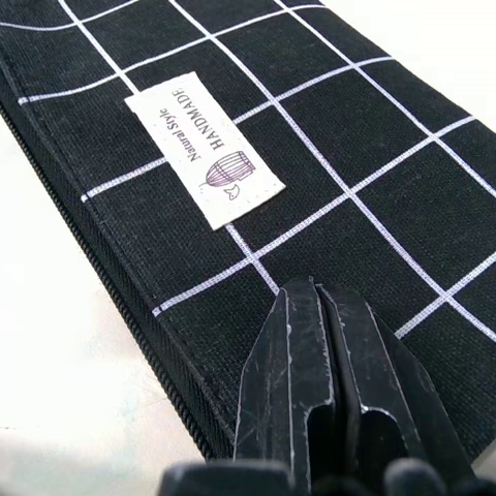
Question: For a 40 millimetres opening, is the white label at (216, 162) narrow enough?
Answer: yes

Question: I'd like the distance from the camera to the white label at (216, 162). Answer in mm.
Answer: about 118 millimetres

